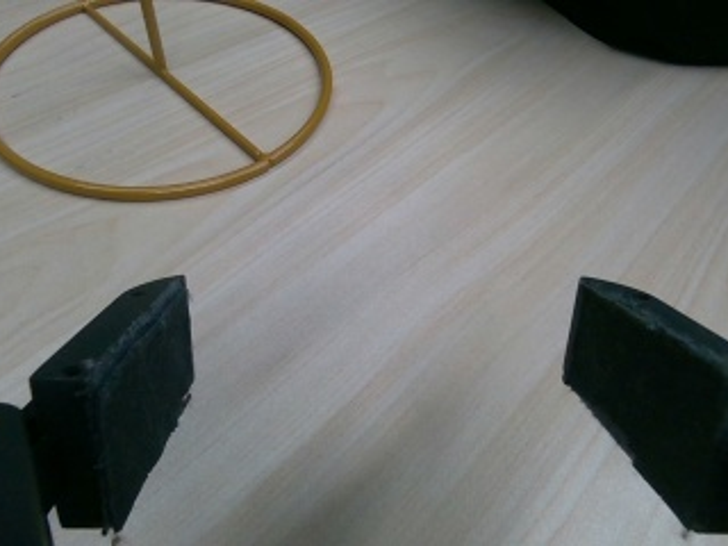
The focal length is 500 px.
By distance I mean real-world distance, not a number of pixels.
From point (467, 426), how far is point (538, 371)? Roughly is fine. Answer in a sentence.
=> The distance from point (467, 426) to point (538, 371) is 0.03 meters.
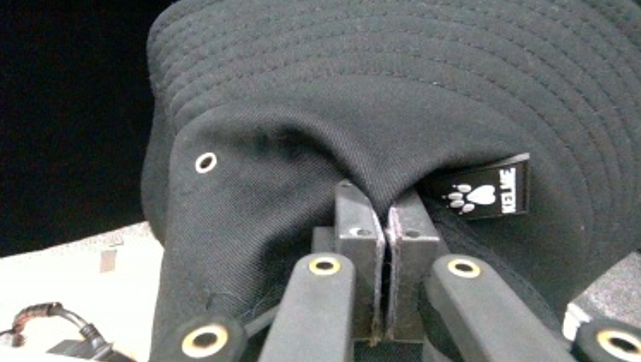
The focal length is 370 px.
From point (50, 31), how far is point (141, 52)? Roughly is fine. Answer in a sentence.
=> The distance from point (50, 31) to point (141, 52) is 0.18 meters.
